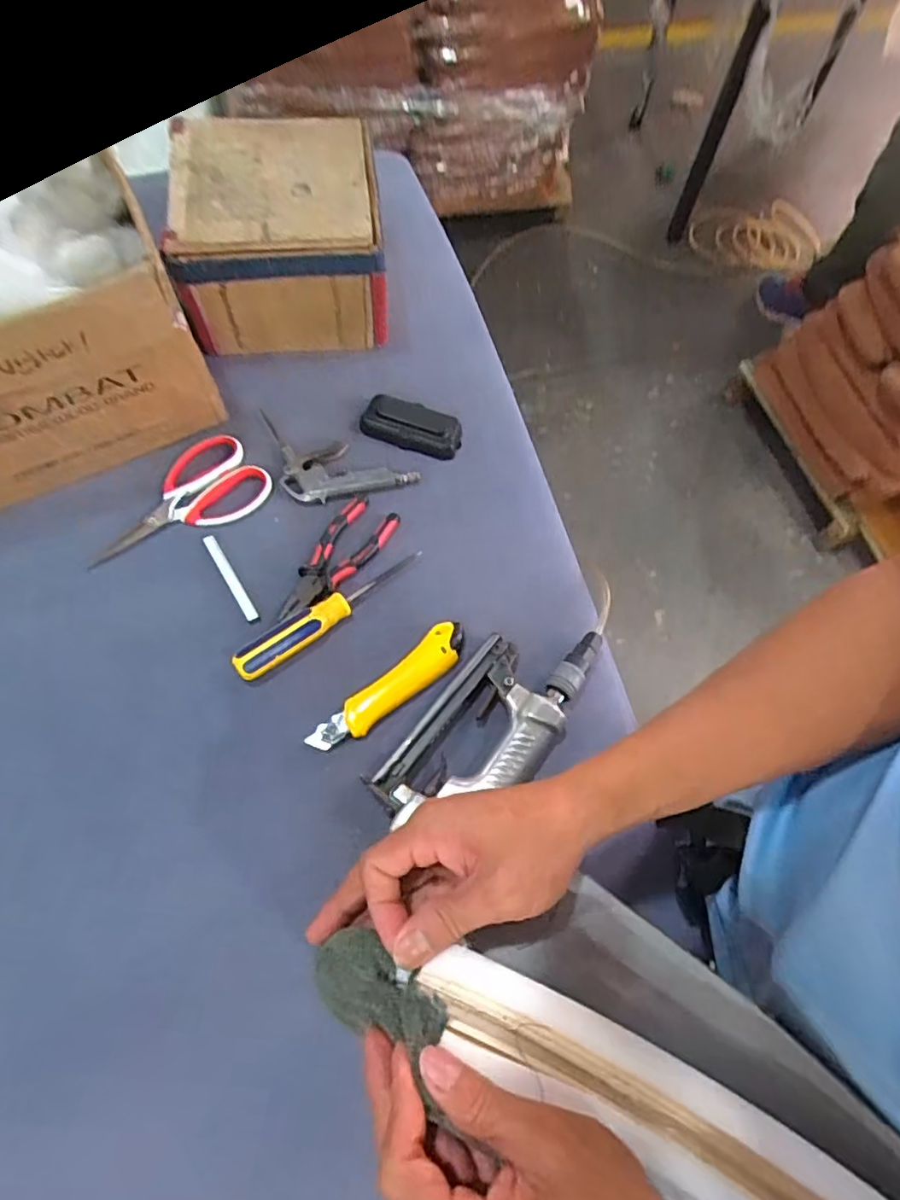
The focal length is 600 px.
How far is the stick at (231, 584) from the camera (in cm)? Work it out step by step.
Edge pixels: (206, 535), (255, 622)
Real span parallel to the image plane ≈ 9.6 cm
Span in the image = √((255 - 206)² + (622 - 535)²) = 100 px
Depth = focal length · real span / span in the image = 600 · 9.6 / 100 = 57.6 cm
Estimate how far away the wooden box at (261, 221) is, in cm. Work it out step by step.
Edge pixels: (274, 119), (274, 354)
Real span parallel to the image plane ≈ 26.3 cm
Span in the image = 354 - 119 = 235 px
Depth = focal length · real span / span in the image = 600 · 26.3 / 235 = 67.1 cm
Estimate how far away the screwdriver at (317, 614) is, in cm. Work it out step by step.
Edge pixels: (237, 673), (420, 554)
Real span parallel to the image plane ≈ 20.0 cm
Span in the image = √((420 - 237)² + (673 - 554)²) = 218 px
Depth = focal length · real span / span in the image = 600 · 20.0 / 218 = 55.0 cm
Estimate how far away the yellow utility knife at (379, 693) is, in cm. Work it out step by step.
Edge pixels: (319, 751), (462, 629)
Real span parallel to the image plane ≈ 16.9 cm
Span in the image = √((462 - 319)² + (751 - 629)²) = 188 px
Depth = focal length · real span / span in the image = 600 · 16.9 / 188 = 53.9 cm
